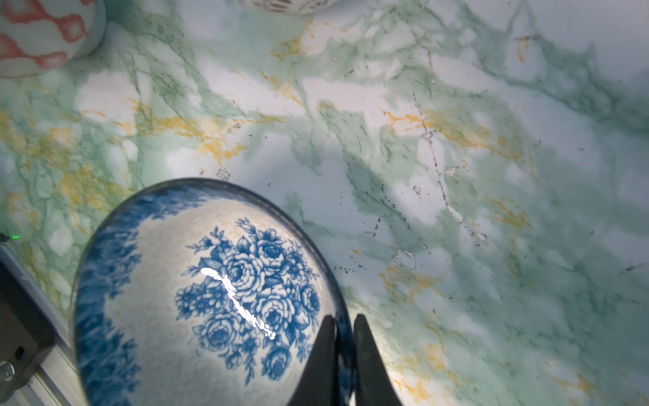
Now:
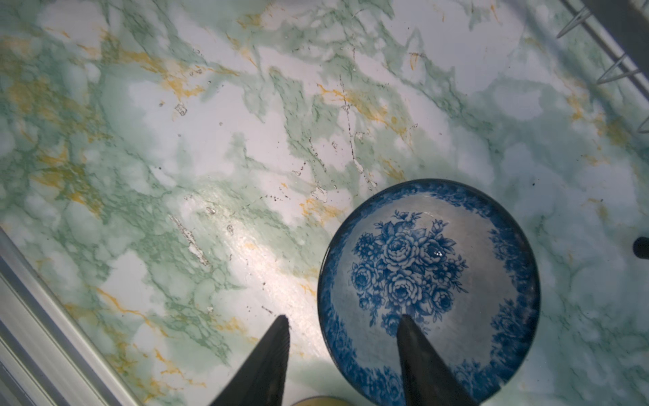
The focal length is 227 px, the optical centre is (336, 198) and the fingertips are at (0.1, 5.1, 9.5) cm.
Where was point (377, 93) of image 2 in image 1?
[472, 108]
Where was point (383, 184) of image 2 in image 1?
[496, 235]
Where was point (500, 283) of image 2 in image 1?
out of view
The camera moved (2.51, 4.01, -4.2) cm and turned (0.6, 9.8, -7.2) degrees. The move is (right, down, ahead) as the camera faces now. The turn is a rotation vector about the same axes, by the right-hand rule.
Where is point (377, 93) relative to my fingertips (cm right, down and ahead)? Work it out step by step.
Match in image 1: (472, 108)
Lens distortion: small
Without the rotation = (472, 108) rotated by (-0.6, -9.8, 7.2) degrees = (432, 132)
Parallax in x = 432 − 377 = 55 px
Pixels from centre = 432 − 336 = 96 px
Depth = (focal length × move right − pixels from centre × move ahead) ÷ parallax = (227 × 2.51 − 96 × (-4.2)) ÷ 55 = (569.77 − (-403.2)) ÷ 55 = 972.97 ÷ 55 = 17.7 cm
Right of the camera ≈ 3.2 cm
Down from the camera ≈ -7.6 cm
From the fingertips = (right, down, depth) − fingertips = (3.2, -7.6, 17.7) − (0.1, 5.1, 9.5) = (3.1, -12.7, 8.2) cm
Between the fingers? no
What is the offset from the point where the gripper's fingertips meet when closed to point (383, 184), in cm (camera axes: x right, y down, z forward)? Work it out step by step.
Match in image 1: (496, 235)
Lens distortion: small
Without the rotation = (496, 235) rotated by (-0.6, -9.8, 7.2) degrees = (439, 250)
Parallax in y = 250 − 184 = 66 px
Pixels from centre = 250 − 198 = 52 px
Depth = (focal length × move down − pixels from centre × move ahead) ÷ parallax = (227 × 4.01 − 52 × (-4.2)) ÷ 66 = (910.27 − (-218.4)) ÷ 66 = 1128.67 ÷ 66 = 17.1 cm
Right of the camera = (x − centre x) × depth ÷ focal length = (383 − 336) × 17.1 ÷ 227 = 3.5 cm
Down from the camera = (y − centre y) × depth ÷ focal length = (184 − 198) × 17.1 ÷ 227 = -1.1 cm
From the fingertips = (right, down, depth) − fingertips = (3.5, -1.1, 17.1) − (0.1, 5.1, 9.5) = (3.4, -6.2, 7.6) cm
Between the fingers? no
